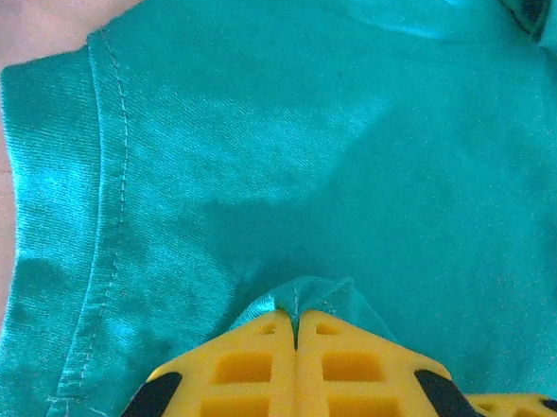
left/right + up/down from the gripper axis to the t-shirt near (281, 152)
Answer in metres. The gripper should go 0.004 metres to the left and 0.034 metres up.
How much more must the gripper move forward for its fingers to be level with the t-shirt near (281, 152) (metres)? About 0.037 metres, forward only.
